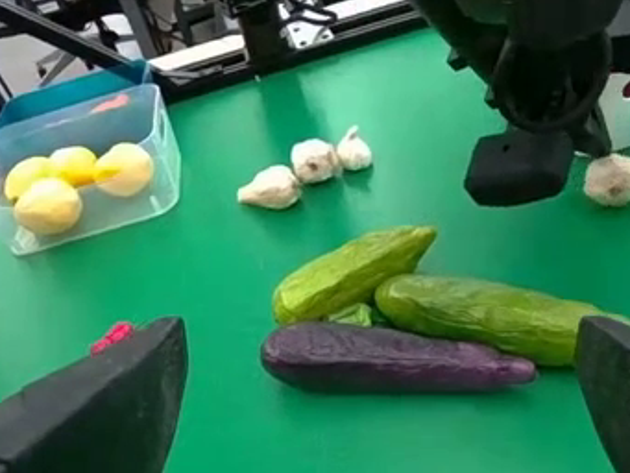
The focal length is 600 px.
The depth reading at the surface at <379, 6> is 89.5 cm.
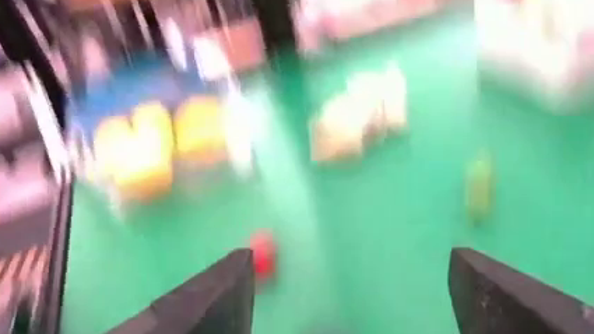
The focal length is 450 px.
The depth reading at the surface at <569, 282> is 30.4 cm.
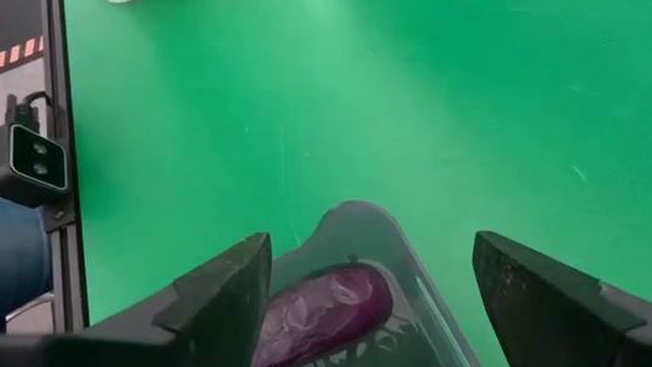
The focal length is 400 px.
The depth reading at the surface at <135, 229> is 31.3 cm.
